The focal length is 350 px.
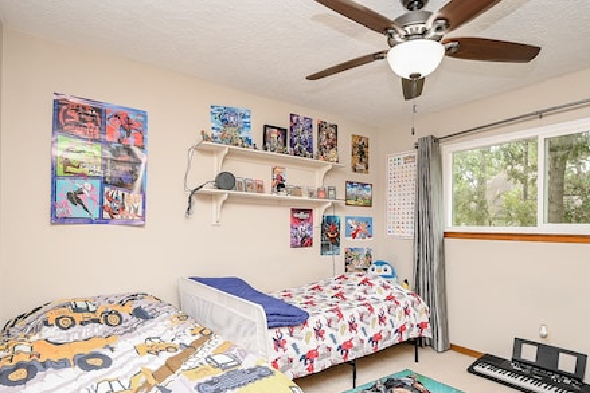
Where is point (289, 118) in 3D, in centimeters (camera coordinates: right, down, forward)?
(-3, -72, 342)

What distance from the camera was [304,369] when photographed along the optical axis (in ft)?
7.17

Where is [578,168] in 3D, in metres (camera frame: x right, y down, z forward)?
(2.18, -0.21, 2.57)

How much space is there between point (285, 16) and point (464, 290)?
2.71 meters

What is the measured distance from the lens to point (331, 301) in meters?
2.72

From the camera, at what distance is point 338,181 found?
3754 mm

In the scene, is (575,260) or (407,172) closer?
(575,260)

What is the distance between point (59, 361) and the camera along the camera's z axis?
1.56m

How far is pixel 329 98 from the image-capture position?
3243 mm

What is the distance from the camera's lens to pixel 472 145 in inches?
126

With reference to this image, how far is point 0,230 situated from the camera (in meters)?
2.20

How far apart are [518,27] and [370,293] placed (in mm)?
2098

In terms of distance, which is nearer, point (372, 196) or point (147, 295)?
point (147, 295)

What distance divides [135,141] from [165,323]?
4.38ft

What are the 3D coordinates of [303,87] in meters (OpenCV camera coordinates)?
(0.08, -0.89, 3.03)

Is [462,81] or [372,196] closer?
[462,81]

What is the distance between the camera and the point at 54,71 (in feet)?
8.01

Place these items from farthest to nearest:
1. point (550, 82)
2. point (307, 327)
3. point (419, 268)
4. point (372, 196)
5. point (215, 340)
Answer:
point (372, 196) → point (419, 268) → point (550, 82) → point (307, 327) → point (215, 340)

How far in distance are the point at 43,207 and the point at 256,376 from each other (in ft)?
5.94

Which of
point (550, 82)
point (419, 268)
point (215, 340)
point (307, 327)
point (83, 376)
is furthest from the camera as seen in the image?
point (419, 268)

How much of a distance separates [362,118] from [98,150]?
246cm

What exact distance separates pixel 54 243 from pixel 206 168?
114cm

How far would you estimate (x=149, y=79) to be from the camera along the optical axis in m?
2.76
